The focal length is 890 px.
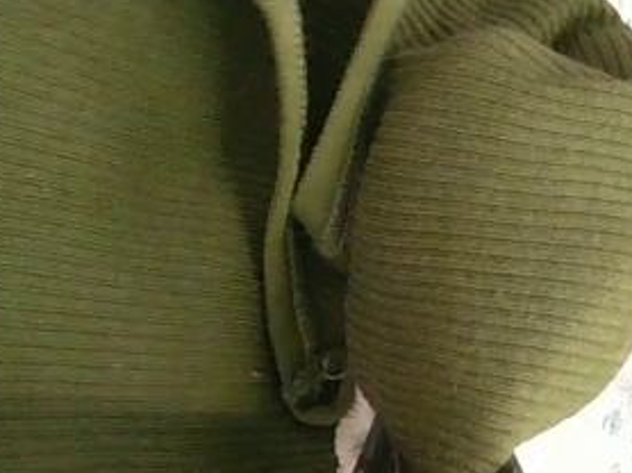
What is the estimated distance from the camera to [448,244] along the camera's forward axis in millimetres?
106

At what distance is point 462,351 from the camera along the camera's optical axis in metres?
0.10

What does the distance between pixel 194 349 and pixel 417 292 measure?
36 mm

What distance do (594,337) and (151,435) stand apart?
6.2 centimetres

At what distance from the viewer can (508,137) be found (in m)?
0.11

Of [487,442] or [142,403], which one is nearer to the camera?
[487,442]

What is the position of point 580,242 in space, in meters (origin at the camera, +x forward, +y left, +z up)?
(0.105, -0.032, -0.001)

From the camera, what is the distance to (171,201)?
4.88 inches

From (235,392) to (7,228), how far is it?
0.04m

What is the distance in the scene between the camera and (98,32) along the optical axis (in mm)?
114

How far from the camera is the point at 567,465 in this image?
185 millimetres

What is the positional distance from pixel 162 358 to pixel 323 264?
0.086 ft

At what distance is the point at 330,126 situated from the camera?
0.379ft

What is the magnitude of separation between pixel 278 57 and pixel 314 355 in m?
0.05

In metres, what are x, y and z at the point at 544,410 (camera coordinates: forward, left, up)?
(0.106, -0.028, -0.021)

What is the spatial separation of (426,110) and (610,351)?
0.125 ft

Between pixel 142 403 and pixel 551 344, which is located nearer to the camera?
pixel 551 344

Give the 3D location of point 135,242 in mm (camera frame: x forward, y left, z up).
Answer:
(122, 23, -1)

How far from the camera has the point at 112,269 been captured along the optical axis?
12.1 centimetres

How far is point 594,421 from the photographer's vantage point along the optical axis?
186 millimetres
